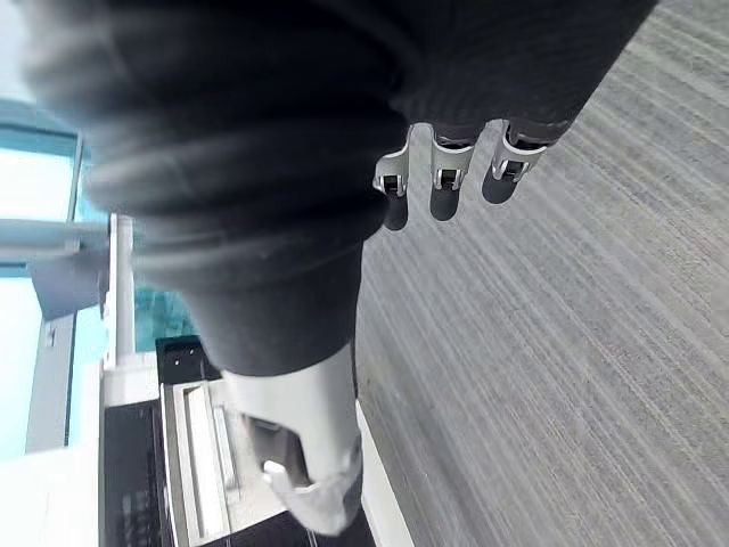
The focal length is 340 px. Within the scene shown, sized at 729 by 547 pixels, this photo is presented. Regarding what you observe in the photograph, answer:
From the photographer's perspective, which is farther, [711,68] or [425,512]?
[425,512]

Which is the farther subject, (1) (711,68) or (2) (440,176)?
(1) (711,68)

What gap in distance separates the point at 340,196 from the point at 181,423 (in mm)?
773

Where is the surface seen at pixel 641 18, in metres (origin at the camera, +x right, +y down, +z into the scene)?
(0.063, -0.059, 0.074)

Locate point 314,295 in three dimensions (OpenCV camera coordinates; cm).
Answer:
(-0.7, 0.1, 6.2)

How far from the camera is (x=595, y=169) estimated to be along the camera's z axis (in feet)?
1.723

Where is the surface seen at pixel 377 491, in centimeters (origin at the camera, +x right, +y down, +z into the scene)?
(6.8, 63.0, 107.1)

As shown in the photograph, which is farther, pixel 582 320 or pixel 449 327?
pixel 449 327

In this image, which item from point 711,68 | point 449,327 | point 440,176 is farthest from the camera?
point 449,327

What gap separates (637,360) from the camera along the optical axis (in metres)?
0.519

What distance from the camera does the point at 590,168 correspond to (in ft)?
1.740

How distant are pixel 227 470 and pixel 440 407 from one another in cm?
50.2

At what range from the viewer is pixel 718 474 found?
0.458m

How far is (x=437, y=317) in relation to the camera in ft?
2.698

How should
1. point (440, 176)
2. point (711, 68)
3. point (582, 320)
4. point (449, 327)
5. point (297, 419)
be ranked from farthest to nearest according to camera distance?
point (449, 327) > point (582, 320) > point (711, 68) > point (440, 176) > point (297, 419)

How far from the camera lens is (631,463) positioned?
1.788 feet

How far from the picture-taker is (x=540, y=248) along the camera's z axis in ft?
2.000

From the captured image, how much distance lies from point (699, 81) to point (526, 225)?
0.909ft

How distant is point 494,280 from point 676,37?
42.4 cm

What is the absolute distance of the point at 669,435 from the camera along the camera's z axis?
0.500 m

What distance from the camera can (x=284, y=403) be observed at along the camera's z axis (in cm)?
6.8

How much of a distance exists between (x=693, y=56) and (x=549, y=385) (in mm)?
520
